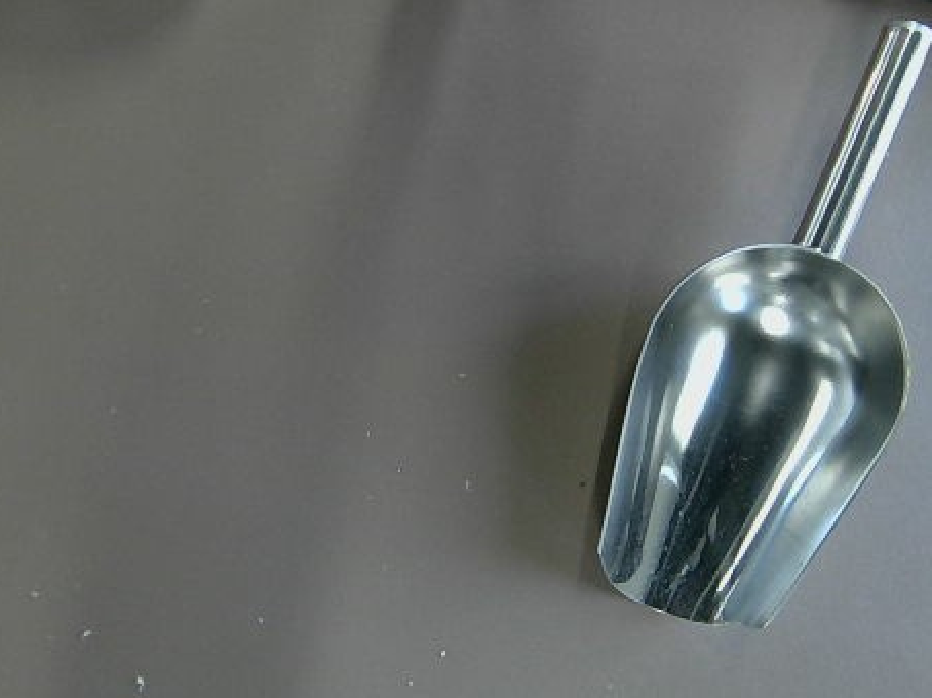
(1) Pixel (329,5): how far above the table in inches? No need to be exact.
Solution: Its height is 0 inches.
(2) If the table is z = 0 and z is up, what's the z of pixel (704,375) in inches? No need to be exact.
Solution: It's 1 inch up.
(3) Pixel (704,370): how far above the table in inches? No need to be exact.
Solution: It's 1 inch up.
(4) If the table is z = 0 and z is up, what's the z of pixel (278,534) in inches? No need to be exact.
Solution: Its height is 0 inches.
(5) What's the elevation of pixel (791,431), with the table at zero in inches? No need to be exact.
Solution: Its height is 1 inch.
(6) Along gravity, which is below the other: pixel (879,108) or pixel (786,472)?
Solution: Pixel (786,472) is lower.
